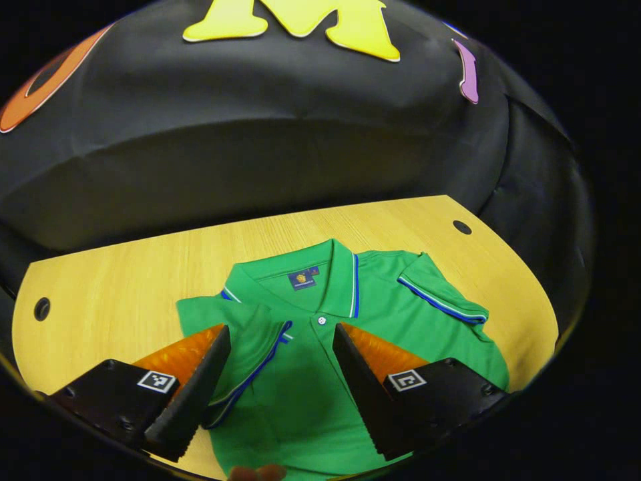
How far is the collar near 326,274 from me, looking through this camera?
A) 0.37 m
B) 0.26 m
B
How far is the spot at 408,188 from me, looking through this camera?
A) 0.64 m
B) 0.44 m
B
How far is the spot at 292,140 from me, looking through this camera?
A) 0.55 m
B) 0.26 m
B
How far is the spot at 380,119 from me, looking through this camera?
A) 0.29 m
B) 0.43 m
A
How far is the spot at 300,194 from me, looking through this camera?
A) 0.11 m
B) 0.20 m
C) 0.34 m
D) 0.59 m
C
